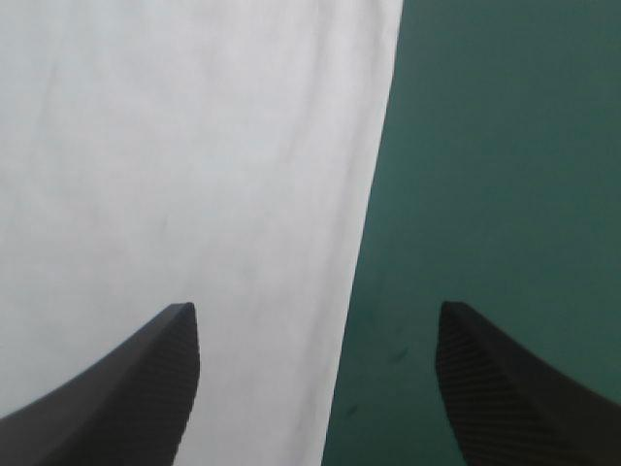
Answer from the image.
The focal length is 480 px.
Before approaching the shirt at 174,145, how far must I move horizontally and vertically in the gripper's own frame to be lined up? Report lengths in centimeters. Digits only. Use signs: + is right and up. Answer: -6.6, 2.1
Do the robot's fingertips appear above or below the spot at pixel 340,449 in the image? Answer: above
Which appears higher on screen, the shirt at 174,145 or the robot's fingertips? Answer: the shirt at 174,145
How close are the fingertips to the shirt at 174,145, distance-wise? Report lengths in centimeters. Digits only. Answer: 14.1
